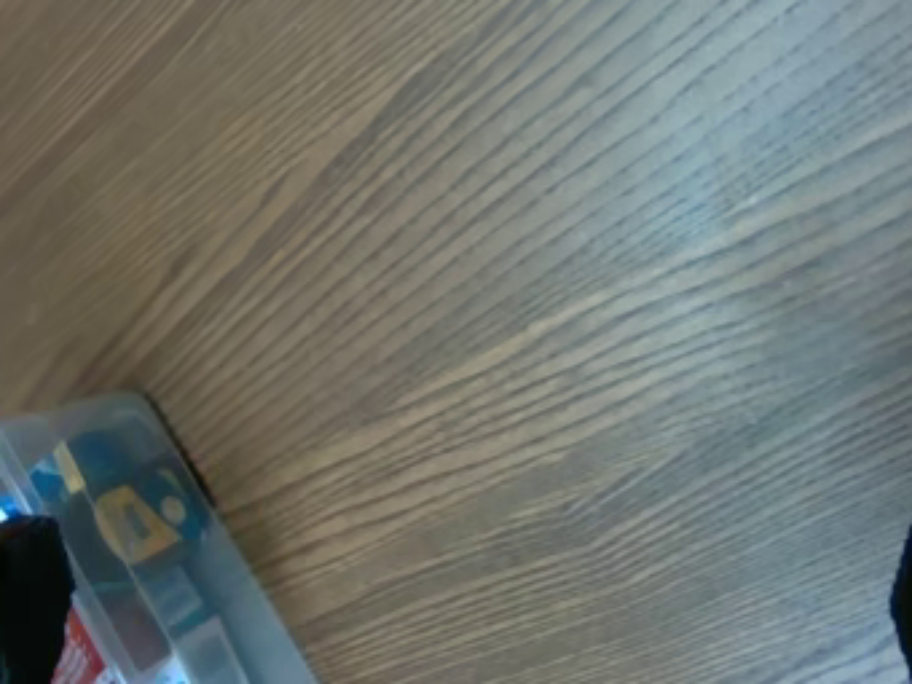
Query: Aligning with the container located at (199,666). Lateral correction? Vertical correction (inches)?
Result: left 5.0; down 10.7
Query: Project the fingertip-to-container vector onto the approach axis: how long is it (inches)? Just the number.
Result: 8.3
